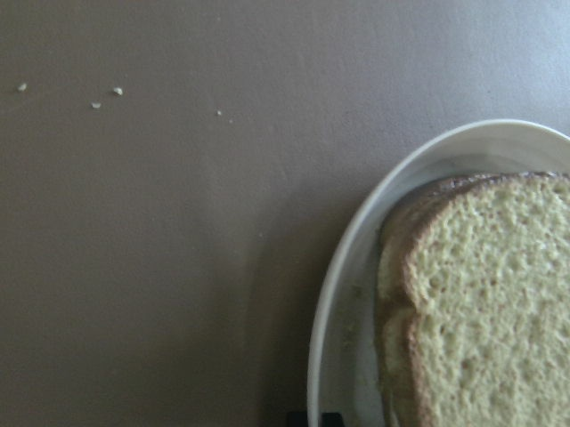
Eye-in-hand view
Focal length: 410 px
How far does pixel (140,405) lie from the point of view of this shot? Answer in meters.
roughly 0.140 meters

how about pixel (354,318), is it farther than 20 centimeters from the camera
no

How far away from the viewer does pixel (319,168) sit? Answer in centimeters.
roughly 16.8 centimeters

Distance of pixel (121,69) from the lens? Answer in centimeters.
roughly 14.1 centimeters

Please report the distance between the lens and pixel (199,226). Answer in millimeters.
roughly 149 millimeters

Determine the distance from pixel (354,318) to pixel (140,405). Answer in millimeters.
roughly 86 millimeters

